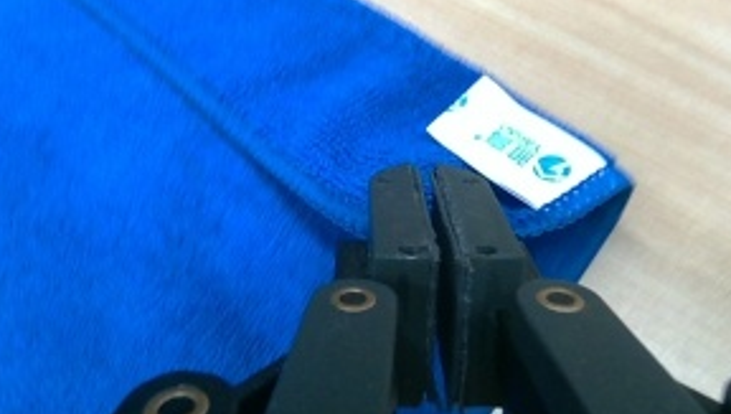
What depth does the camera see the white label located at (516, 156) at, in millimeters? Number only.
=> 128
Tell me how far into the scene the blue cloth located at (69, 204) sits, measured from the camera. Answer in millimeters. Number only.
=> 148
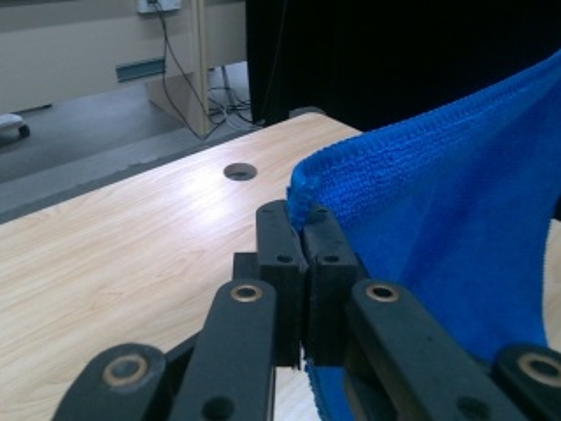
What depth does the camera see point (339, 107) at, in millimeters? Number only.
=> 1518
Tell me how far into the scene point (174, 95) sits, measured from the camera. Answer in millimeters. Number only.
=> 1921
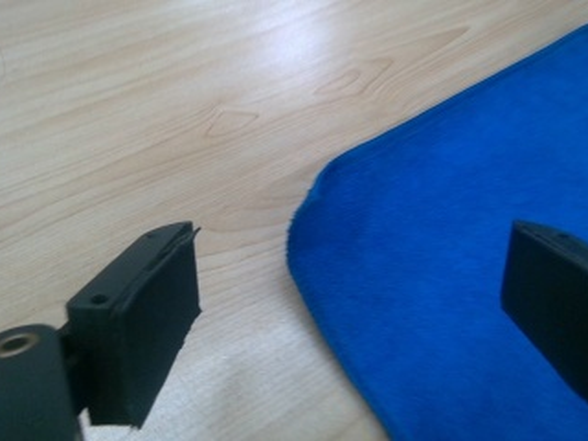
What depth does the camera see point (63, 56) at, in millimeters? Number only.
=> 237
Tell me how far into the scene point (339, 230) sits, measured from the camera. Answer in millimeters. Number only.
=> 184
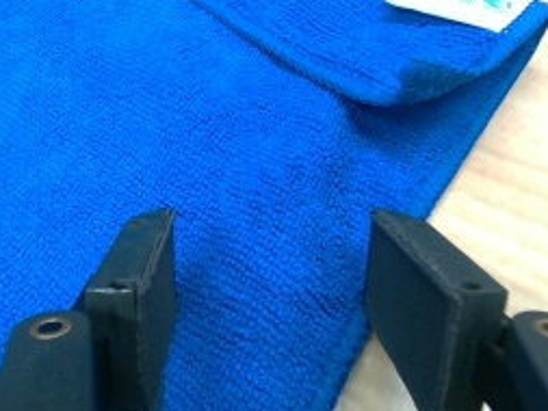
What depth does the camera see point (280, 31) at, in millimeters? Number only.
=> 144
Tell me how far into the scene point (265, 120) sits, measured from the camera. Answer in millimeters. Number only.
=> 125
